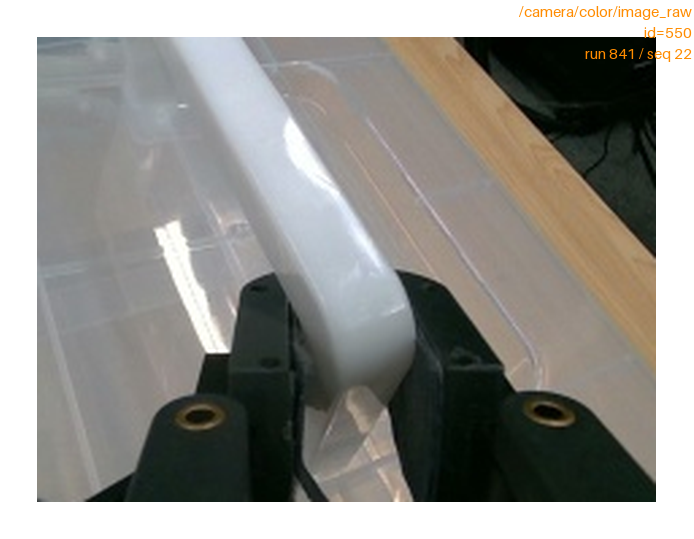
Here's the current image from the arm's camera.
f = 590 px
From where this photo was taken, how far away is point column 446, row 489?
It's roughly 0.08 m from the lens.
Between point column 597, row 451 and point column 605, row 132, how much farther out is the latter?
Close to 1.59 m.
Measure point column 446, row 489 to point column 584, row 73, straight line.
Just about 1.67 m.
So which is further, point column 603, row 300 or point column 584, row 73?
That's point column 584, row 73.
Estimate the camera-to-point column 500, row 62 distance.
Looks like 1.66 m.
